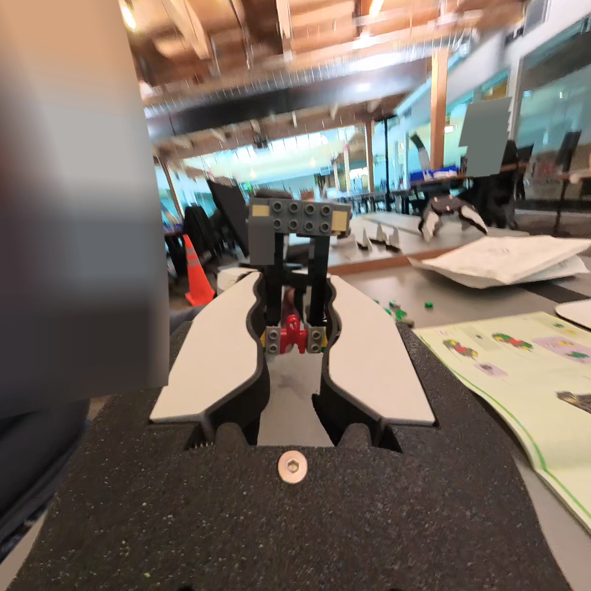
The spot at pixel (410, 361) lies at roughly 3.0 in from the camera.
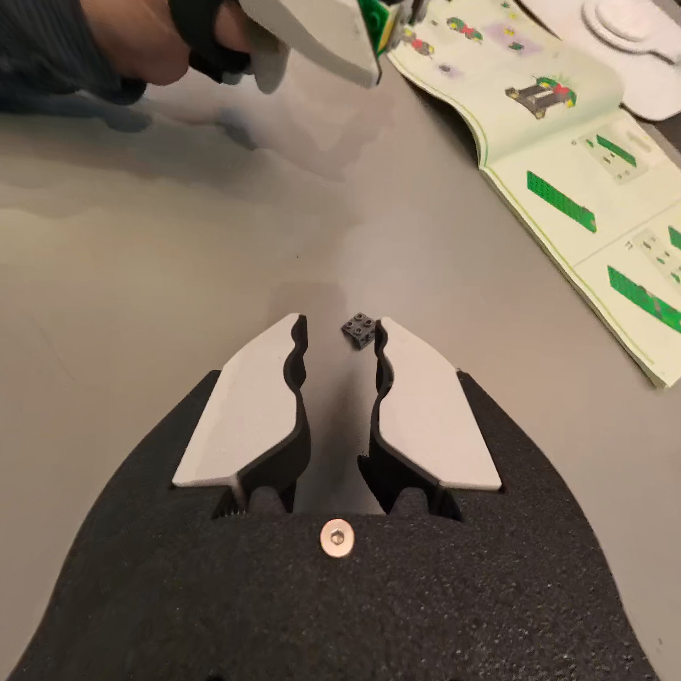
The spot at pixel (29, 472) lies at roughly 5.3 in from the camera.
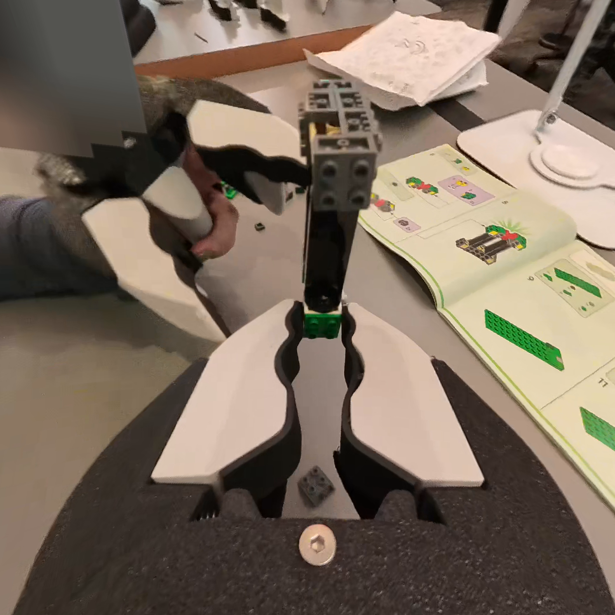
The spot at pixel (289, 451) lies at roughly 2.7 in from the camera.
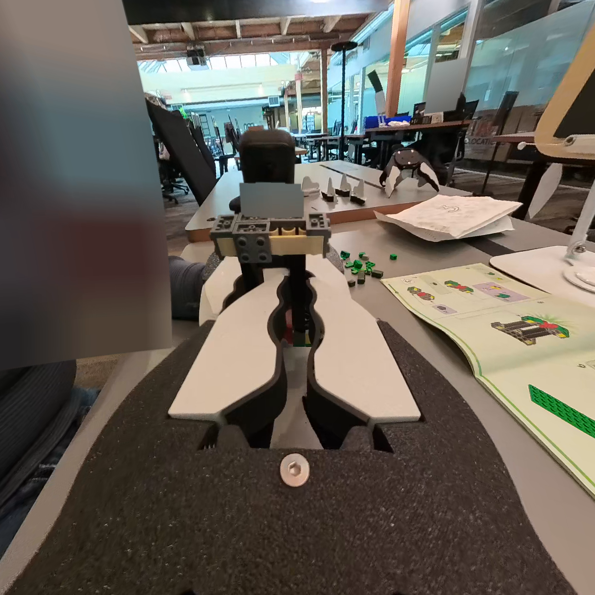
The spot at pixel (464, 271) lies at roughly 15.4 in from the camera.
